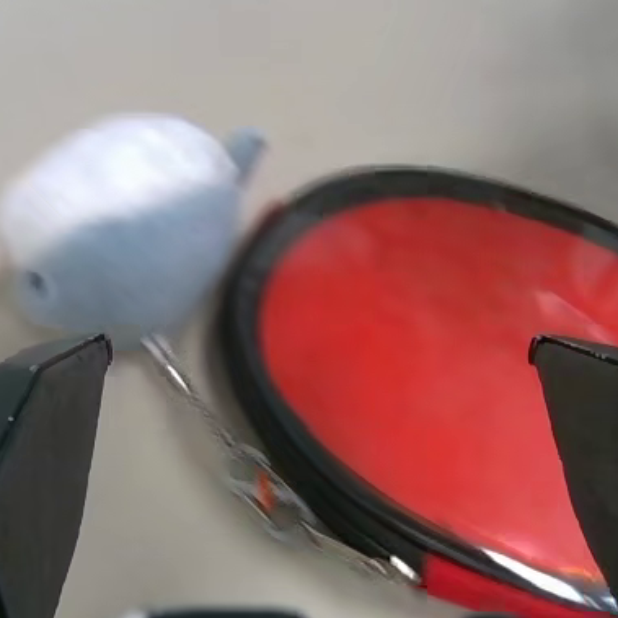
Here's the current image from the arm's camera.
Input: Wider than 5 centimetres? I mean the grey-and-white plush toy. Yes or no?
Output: Yes.
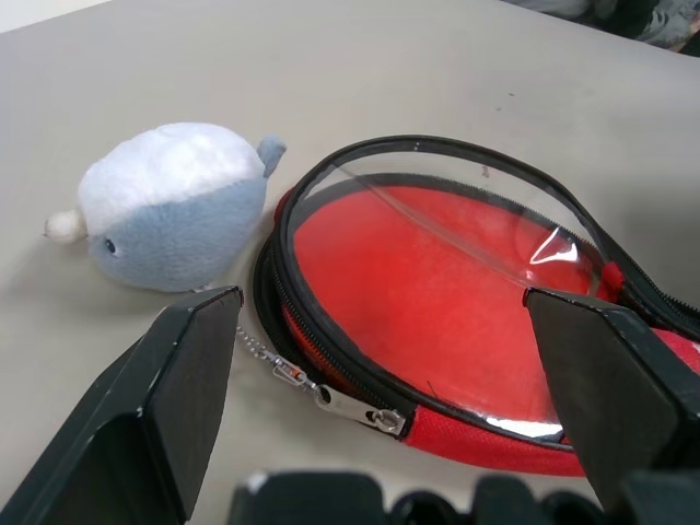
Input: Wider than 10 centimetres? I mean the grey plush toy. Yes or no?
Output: No.
